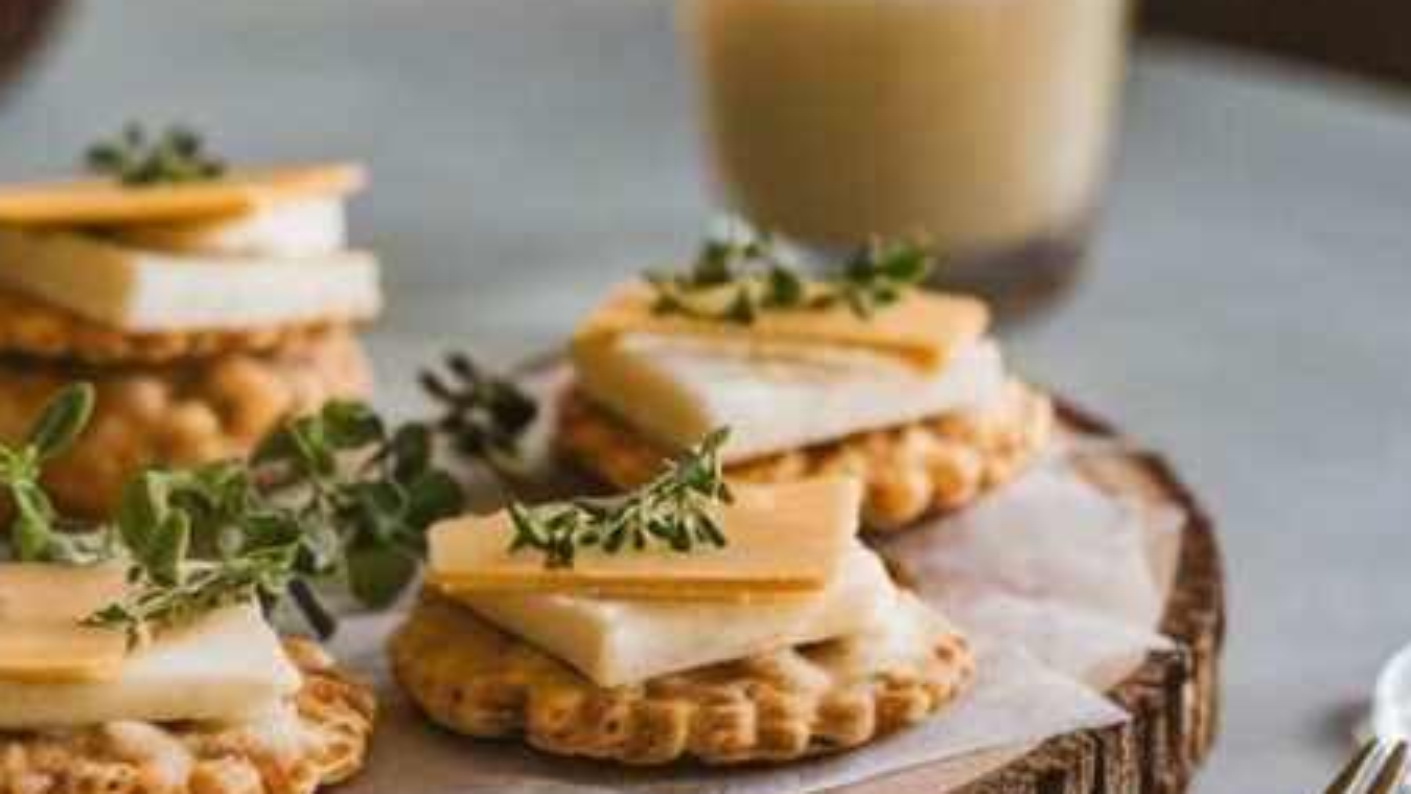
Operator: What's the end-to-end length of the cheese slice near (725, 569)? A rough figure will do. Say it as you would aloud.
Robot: Forty-three millimetres
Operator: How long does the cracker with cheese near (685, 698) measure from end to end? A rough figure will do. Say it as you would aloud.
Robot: Fifty-six millimetres
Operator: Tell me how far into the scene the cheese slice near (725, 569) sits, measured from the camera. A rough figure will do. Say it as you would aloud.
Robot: Six hundred twenty-three millimetres
